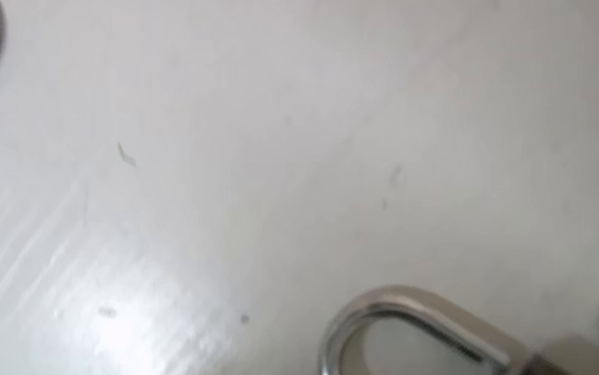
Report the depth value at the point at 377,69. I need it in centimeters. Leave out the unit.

10.3

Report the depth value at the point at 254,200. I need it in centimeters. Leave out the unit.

10.7

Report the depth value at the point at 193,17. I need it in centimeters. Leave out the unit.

11.0

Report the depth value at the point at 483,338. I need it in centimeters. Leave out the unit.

9.9

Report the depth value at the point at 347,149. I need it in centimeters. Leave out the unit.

10.4

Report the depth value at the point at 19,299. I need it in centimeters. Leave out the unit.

11.5

